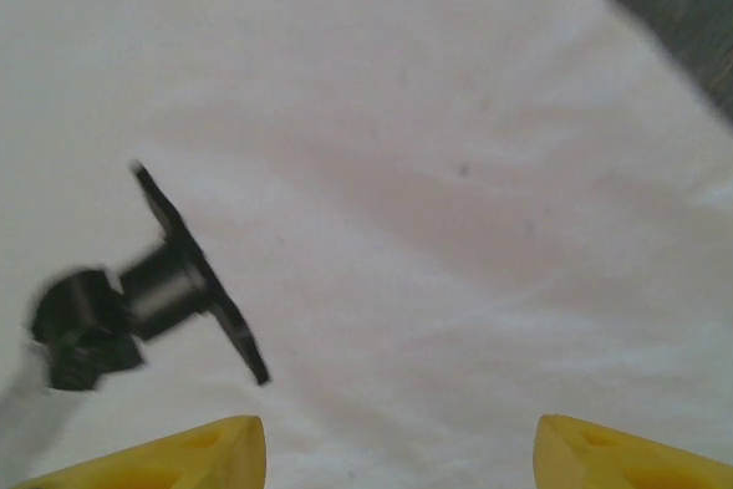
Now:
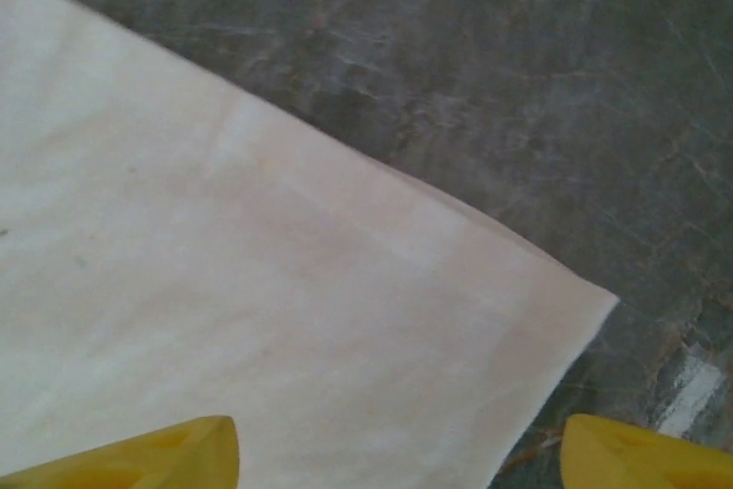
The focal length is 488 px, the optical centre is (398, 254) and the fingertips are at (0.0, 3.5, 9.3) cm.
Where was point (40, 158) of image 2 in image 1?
[464, 250]
